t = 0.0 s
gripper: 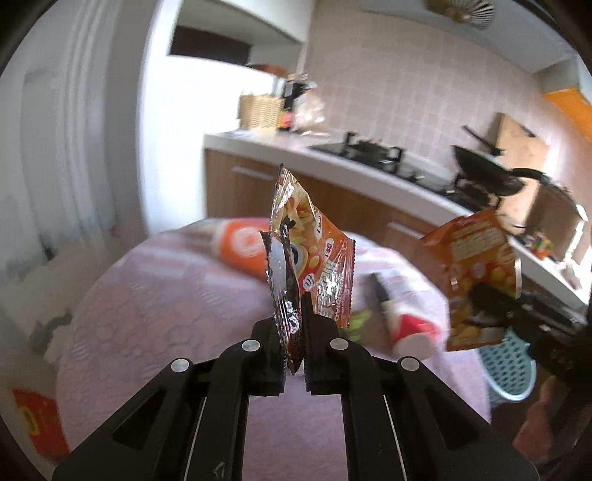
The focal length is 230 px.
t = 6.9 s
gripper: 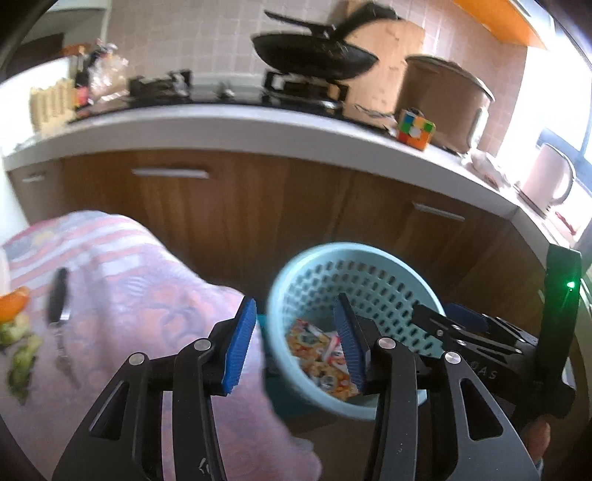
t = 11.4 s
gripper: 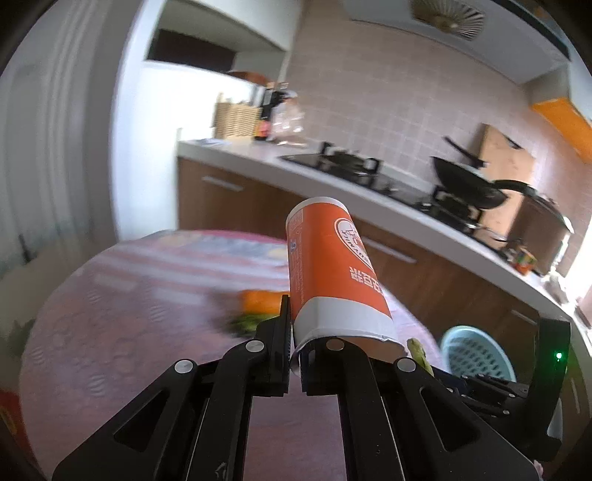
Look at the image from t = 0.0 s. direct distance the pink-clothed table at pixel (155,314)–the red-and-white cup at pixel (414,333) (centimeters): 30.3
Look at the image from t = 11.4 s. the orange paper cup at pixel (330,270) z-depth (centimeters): 11.0
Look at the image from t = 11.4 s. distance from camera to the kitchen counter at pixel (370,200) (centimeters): 46.5
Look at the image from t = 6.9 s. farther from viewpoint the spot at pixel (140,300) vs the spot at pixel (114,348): spot at pixel (140,300)
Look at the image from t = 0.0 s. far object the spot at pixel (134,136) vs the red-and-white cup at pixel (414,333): spot at pixel (134,136)
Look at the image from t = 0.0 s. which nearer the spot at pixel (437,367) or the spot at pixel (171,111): spot at pixel (437,367)
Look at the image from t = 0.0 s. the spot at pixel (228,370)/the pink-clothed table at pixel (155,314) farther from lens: pink-clothed table at pixel (155,314)
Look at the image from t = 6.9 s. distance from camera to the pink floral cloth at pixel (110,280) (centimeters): 17.2
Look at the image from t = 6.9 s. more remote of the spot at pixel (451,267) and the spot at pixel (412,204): spot at pixel (451,267)
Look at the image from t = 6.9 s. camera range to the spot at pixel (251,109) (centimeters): 30.4
